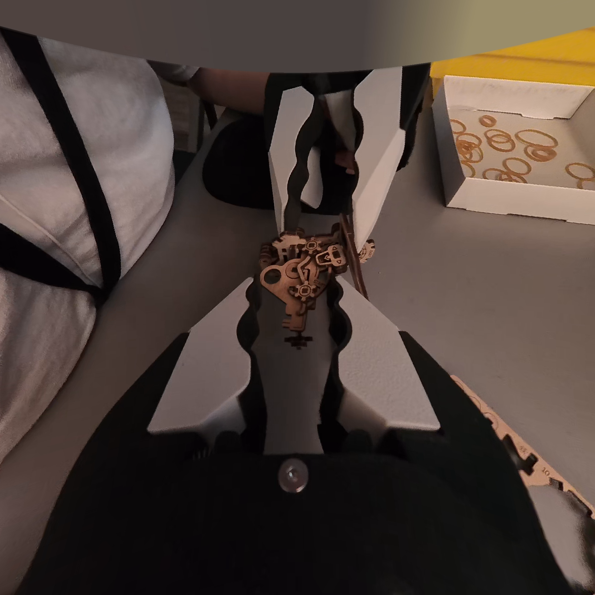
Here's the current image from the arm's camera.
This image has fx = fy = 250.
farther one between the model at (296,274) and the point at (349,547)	the model at (296,274)
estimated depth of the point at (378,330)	3.6 inches
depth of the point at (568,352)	7.2 inches
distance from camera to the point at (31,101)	5.0 inches
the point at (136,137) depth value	7.3 inches
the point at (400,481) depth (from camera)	1.9 inches
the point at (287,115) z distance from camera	6.2 inches
